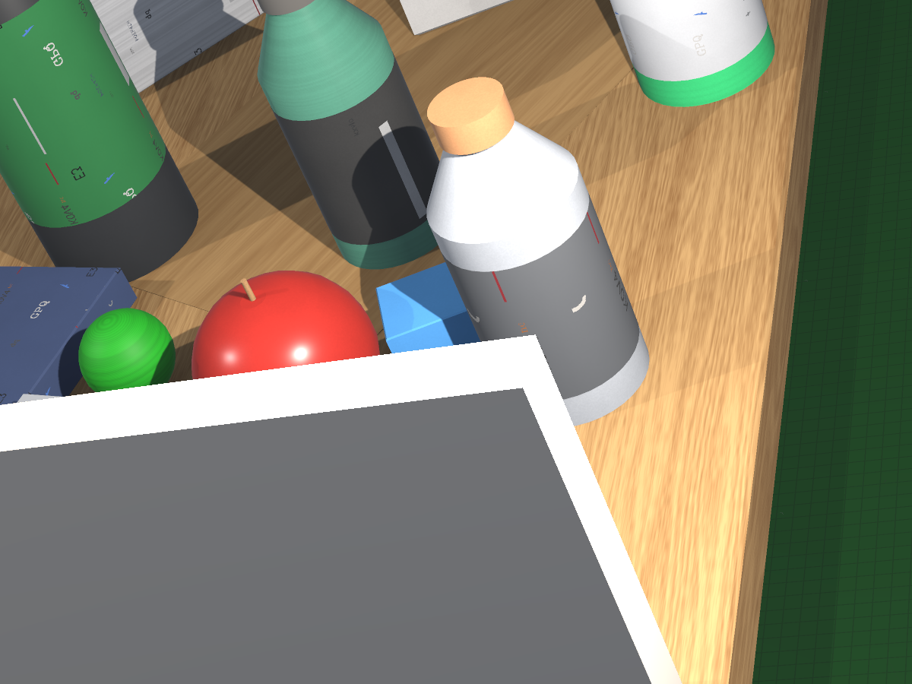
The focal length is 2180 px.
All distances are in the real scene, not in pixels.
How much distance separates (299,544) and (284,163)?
49.5cm

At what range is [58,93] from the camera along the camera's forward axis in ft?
3.244

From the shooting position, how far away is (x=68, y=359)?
99.8cm

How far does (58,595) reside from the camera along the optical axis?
65.2 cm

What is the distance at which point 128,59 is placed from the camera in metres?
1.178

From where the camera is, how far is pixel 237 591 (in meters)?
0.635

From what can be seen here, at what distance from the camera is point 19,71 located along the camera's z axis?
977 mm

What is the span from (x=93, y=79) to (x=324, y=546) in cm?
44.4

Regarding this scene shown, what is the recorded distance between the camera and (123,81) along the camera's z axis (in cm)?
102.0

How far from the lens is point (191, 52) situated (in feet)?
3.925

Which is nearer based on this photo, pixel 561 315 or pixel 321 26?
pixel 561 315

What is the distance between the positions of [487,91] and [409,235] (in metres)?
0.183

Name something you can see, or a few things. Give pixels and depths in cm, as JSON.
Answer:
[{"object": "bottle", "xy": [531, 248], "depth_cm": 81.2}]

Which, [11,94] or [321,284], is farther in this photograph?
[11,94]

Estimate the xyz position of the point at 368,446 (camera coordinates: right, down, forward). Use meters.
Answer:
(-0.023, 0.028, 0.581)

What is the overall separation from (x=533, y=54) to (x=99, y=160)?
224mm

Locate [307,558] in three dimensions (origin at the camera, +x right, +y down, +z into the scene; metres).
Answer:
(-0.042, 0.061, 0.618)

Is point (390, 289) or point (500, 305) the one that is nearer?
point (500, 305)
